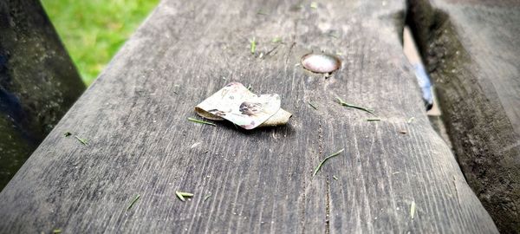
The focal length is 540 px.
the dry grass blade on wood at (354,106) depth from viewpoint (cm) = 27.5
